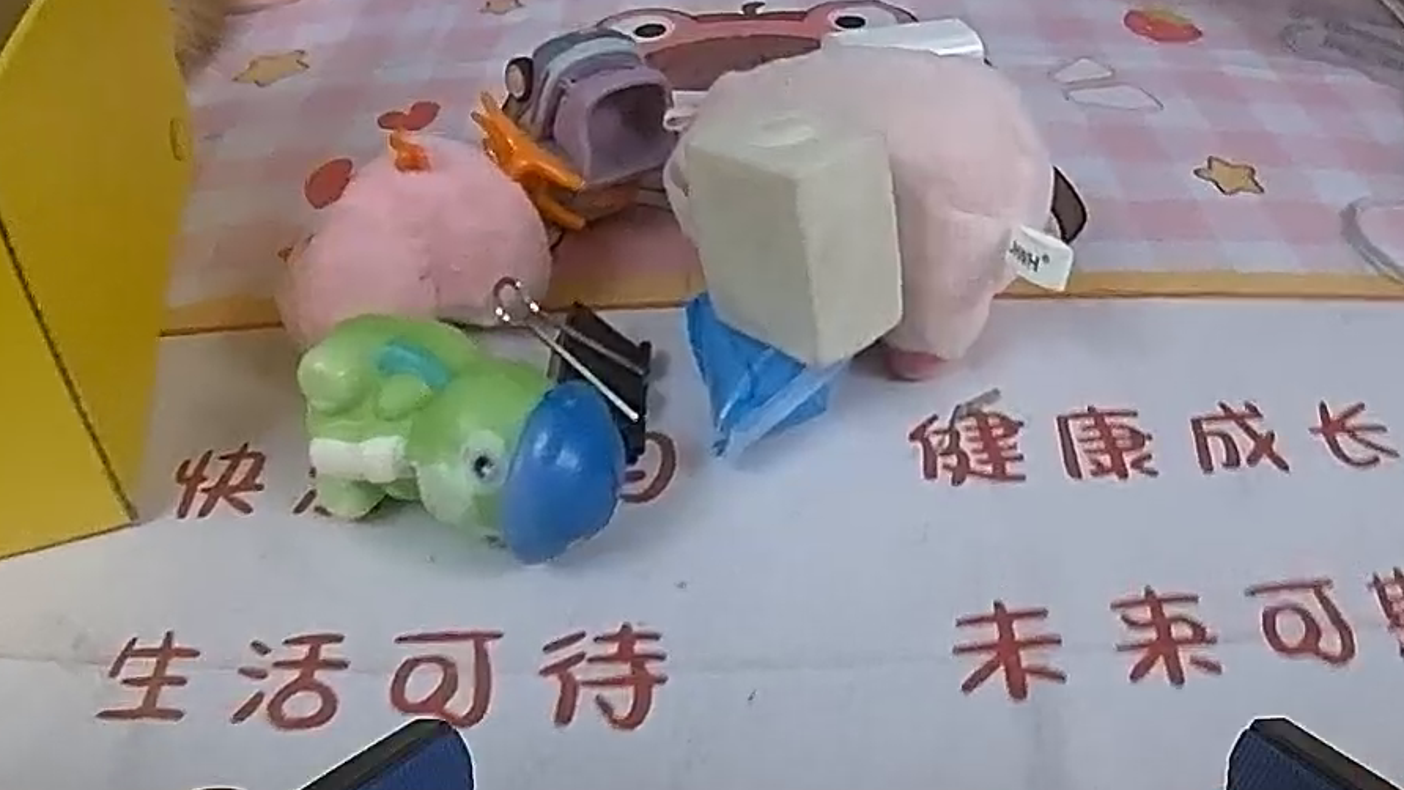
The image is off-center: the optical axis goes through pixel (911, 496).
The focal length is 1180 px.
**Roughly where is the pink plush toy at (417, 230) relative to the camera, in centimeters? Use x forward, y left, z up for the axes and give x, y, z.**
(28.9, 11.2, 5.8)

